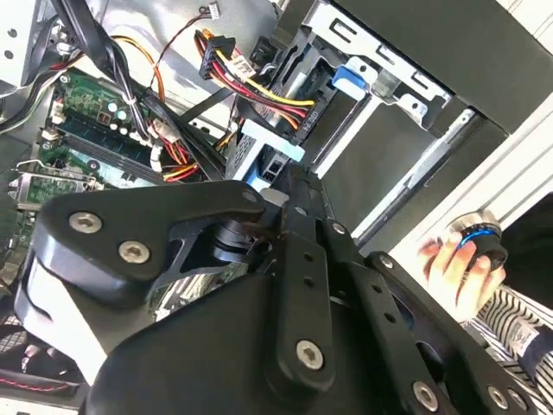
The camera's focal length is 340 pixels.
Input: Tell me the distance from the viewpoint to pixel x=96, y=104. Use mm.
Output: ~308 mm
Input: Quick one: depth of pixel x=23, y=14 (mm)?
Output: ~142 mm
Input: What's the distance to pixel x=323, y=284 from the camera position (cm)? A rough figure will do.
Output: ~8 cm
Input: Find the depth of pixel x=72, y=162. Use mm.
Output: ~339 mm
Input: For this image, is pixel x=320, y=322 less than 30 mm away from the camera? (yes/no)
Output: No
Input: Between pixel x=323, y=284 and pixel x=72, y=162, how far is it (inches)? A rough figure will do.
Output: ~13 in
